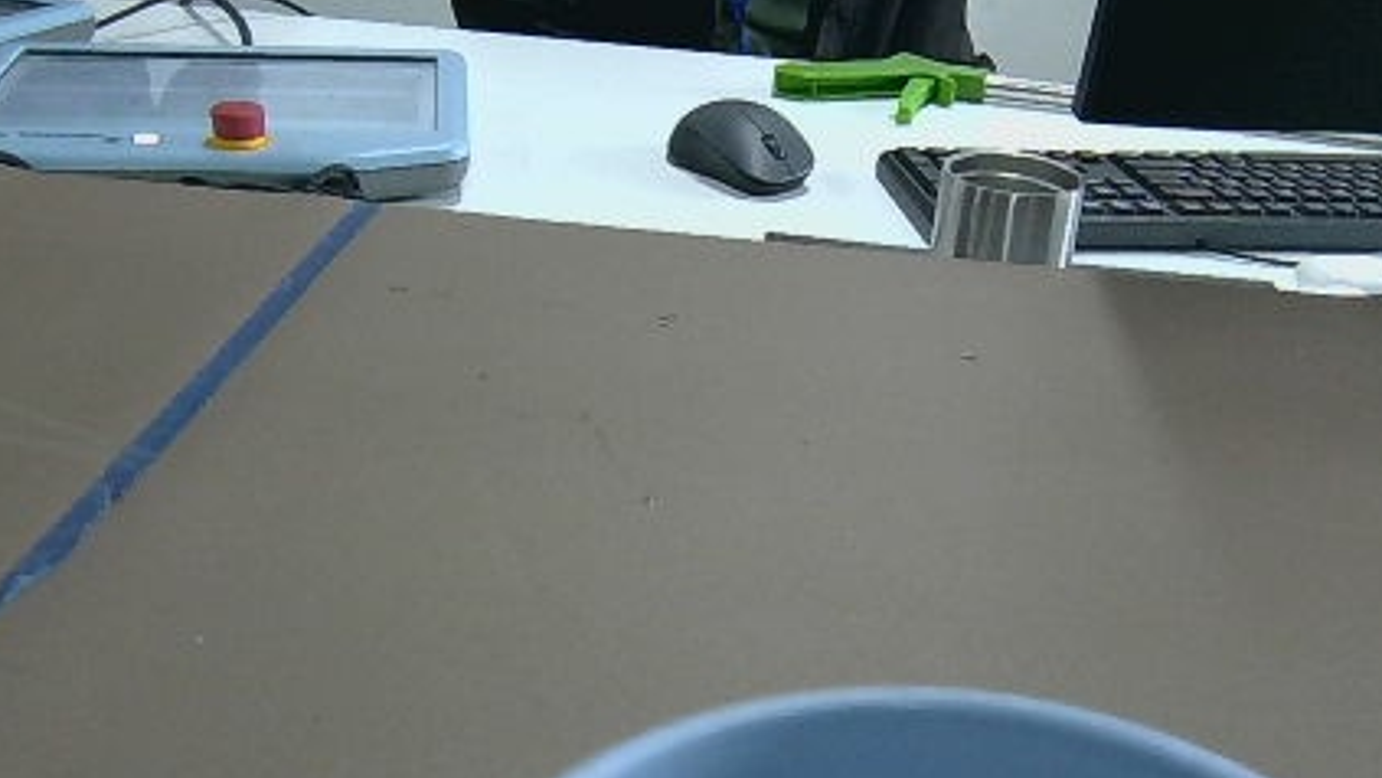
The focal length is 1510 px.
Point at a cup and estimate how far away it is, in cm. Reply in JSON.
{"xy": [1001, 204], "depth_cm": 59.0}
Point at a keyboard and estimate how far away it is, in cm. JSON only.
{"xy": [1243, 201], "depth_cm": 92.7}
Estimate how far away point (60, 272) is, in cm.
49.9
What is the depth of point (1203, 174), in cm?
96.5
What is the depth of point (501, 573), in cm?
36.5
